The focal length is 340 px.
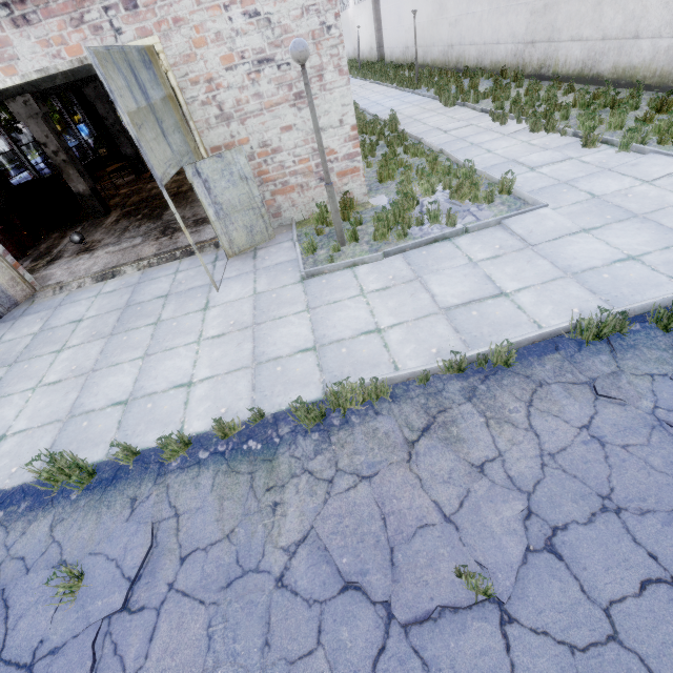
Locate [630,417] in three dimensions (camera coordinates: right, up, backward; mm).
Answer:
(2960, -821, -3389)

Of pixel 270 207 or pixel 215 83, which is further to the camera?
pixel 270 207

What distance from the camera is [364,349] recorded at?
16.1 ft

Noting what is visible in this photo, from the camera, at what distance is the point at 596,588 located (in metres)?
2.53

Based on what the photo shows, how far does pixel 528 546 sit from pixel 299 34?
885cm

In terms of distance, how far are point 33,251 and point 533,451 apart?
611 inches

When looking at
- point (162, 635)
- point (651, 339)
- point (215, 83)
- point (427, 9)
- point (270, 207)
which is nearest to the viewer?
point (162, 635)

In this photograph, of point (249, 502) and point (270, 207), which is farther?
point (270, 207)

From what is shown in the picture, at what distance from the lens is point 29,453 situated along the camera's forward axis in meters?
4.80

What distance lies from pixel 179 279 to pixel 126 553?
19.4 ft

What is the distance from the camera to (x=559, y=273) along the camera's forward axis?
5191 millimetres

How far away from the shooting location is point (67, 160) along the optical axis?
11.7 meters

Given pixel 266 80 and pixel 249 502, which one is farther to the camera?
pixel 266 80

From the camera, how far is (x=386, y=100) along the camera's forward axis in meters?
18.9

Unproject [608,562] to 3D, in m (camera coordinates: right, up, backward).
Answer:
(2.12, -1.76, -2.62)

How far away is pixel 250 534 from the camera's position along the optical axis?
11.0 feet

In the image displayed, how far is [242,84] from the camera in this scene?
692cm

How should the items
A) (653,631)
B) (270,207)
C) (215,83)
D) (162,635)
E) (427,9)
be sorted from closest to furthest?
(653,631)
(162,635)
(215,83)
(270,207)
(427,9)

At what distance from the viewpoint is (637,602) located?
2432 mm

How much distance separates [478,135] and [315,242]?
7.43 metres

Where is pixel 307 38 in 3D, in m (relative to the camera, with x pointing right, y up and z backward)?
(-0.57, 5.88, -6.64)

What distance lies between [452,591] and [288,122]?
8.54m

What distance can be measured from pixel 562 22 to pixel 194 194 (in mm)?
15429
